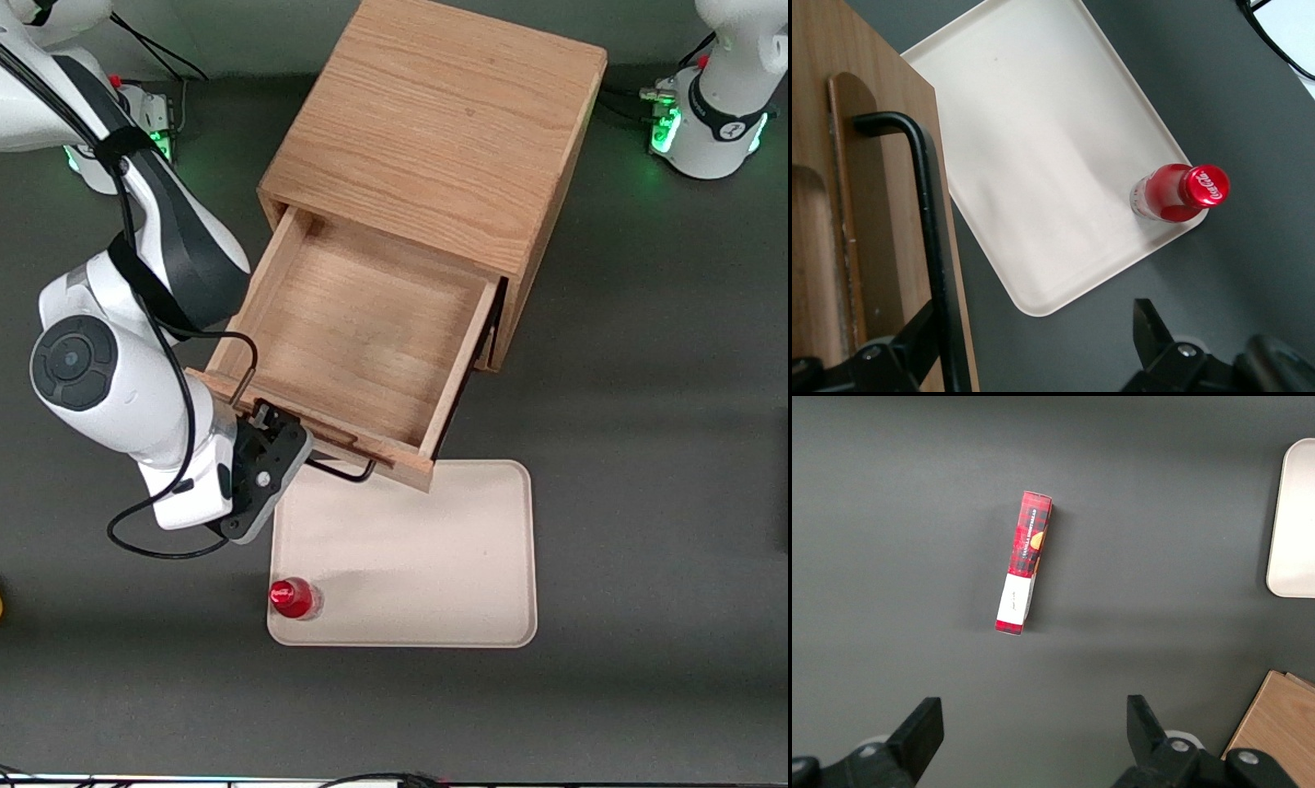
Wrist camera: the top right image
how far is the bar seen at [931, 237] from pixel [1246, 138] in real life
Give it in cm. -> ~39.2 centimetres
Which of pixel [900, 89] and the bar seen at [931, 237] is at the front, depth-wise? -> It looks like the bar seen at [931, 237] is nearer.
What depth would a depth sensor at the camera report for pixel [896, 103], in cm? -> That's 19.1 centimetres.
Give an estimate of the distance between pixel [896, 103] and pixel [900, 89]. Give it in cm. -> Roughly 1.4 centimetres.
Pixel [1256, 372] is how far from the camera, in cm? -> The camera is 8.5 centimetres from pixel [1256, 372].
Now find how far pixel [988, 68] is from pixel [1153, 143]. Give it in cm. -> It comes to 23.4 centimetres.
